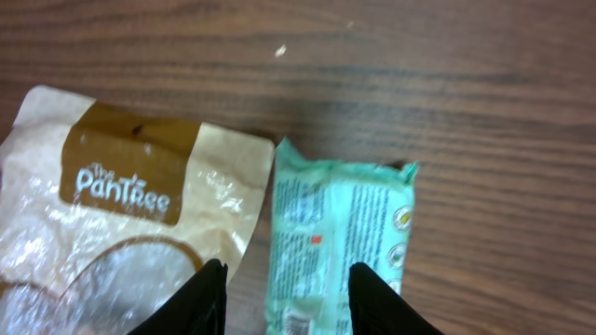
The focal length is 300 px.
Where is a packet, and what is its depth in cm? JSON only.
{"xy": [342, 201], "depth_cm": 15.3}
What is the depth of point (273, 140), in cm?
18.1
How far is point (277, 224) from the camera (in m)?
0.16
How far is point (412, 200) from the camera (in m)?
0.15
